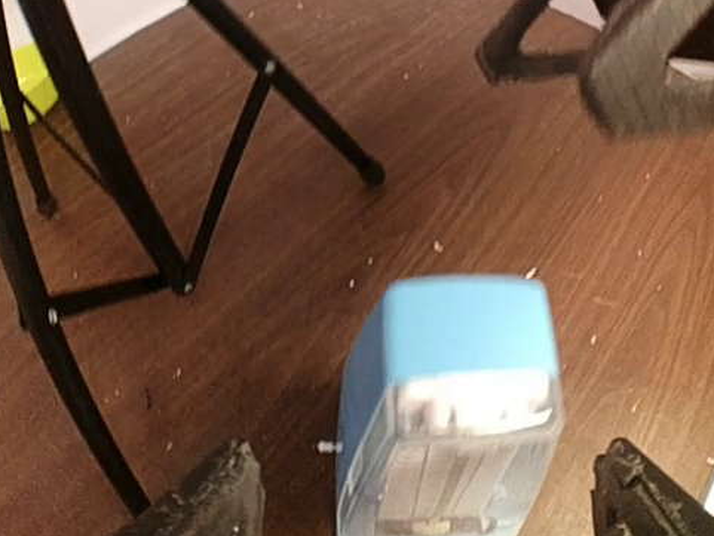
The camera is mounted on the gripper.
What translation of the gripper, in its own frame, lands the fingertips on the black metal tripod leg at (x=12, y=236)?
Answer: left 14.1 cm; up 2.5 cm; forward 5.1 cm
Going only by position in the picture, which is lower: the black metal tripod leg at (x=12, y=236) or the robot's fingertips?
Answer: the robot's fingertips
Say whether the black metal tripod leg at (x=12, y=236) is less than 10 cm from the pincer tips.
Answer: no
